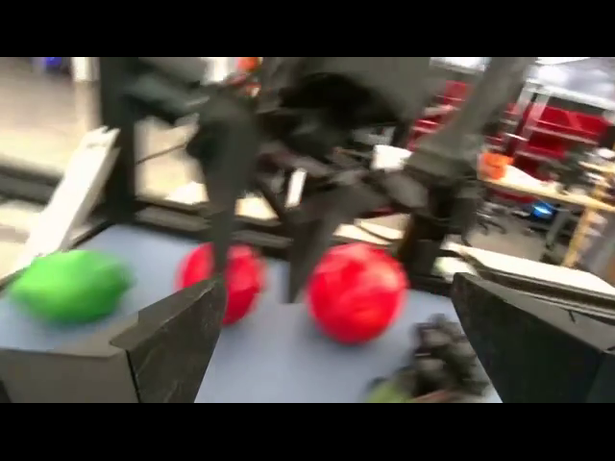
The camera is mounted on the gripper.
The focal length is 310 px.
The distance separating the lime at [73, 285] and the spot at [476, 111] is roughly 376 millimetres.
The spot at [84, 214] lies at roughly 296 millimetres from the camera.
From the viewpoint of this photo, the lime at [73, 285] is 204 millimetres away.
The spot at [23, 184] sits 363 millimetres from the camera.
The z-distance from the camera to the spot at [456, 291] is 105 millimetres.
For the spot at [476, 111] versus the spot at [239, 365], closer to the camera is the spot at [239, 365].
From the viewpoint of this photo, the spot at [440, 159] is 314 millimetres away.
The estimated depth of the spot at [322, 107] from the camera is 171 millimetres.
